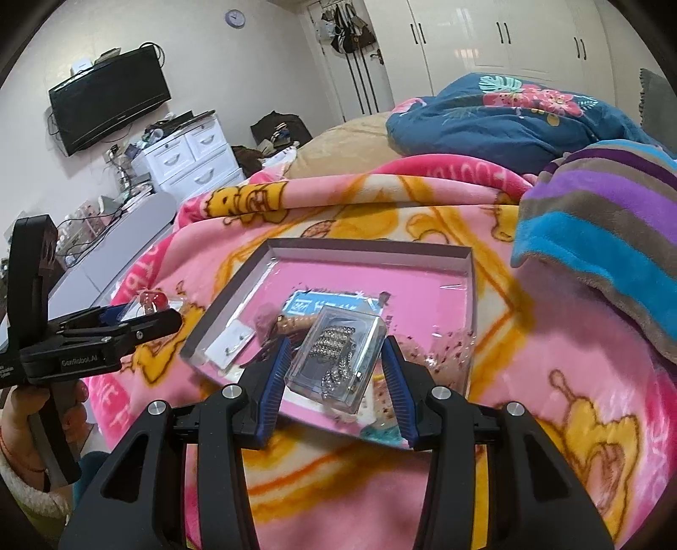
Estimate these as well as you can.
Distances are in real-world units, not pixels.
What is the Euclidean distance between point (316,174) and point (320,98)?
around 275.3 centimetres
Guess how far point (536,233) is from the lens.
around 19.3 centimetres
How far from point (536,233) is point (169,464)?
around 29.5 centimetres
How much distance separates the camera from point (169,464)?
around 4.6 centimetres
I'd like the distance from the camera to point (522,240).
around 20.9 centimetres
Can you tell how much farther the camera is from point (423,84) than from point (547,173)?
around 158.6 centimetres
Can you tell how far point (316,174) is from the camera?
around 71.9 centimetres
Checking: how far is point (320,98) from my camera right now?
around 266.5 centimetres
